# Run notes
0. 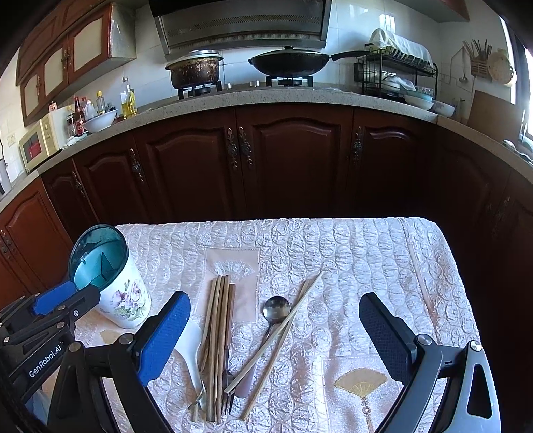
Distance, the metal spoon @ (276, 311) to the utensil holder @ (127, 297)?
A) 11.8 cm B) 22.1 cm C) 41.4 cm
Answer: B
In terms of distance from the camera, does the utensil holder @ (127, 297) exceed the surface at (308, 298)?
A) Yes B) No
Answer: B
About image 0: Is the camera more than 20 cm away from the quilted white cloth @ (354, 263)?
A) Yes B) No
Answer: A
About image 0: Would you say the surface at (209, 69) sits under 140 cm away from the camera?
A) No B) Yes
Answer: B
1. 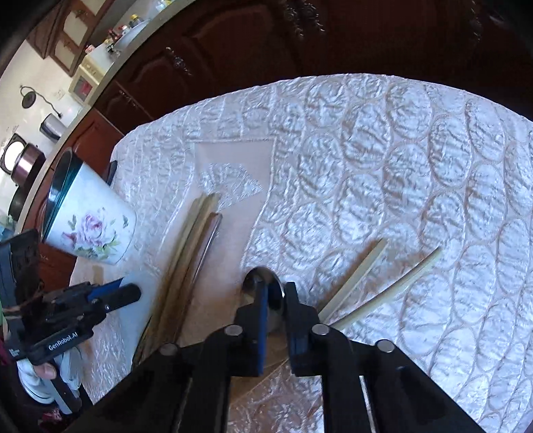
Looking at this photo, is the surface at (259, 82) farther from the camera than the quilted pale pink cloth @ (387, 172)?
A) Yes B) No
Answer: A
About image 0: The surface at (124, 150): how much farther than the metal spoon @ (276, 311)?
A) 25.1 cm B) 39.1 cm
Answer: B
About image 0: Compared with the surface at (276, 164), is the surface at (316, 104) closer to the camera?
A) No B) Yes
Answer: B
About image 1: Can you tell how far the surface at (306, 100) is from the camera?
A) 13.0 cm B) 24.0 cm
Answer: A
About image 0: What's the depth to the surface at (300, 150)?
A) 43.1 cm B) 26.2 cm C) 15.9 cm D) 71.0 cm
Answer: D
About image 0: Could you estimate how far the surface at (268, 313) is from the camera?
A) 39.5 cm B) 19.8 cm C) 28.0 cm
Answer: C
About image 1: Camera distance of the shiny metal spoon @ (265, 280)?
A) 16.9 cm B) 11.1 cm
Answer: B
